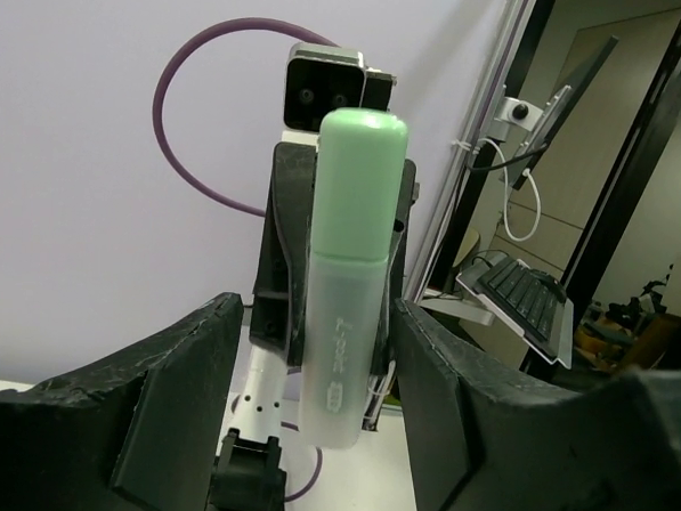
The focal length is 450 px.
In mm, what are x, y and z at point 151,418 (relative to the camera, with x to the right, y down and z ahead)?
(-34, 29, 80)

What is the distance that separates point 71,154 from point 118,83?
0.125m

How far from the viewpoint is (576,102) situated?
1.975 ft

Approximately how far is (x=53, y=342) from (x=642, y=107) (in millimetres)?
3482

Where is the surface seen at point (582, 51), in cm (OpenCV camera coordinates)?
(180.0, -151.6, 334.0)

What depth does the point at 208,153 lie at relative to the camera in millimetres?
661

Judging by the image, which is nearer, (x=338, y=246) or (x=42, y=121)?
(x=338, y=246)

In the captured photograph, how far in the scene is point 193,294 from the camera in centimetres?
73.9

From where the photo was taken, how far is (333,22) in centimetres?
63.0

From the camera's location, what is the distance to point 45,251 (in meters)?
0.675

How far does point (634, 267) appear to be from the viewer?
13.016 feet

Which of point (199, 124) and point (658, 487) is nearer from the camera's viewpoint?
point (658, 487)

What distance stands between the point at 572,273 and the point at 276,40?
3.151 m

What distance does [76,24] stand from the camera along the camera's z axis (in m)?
0.582

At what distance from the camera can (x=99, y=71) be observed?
23.83 inches

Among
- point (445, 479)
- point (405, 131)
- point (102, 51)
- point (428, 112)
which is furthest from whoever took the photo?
point (428, 112)

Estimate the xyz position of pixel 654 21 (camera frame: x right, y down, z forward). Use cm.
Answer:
(202.9, -151.7, 291.5)

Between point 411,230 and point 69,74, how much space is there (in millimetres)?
555

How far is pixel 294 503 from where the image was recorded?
2.066ft

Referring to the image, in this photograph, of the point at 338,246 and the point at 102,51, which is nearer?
the point at 338,246

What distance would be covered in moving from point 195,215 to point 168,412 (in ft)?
2.115

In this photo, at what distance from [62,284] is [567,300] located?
94.6 cm

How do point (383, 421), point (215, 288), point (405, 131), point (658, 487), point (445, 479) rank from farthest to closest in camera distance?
point (383, 421)
point (215, 288)
point (405, 131)
point (445, 479)
point (658, 487)
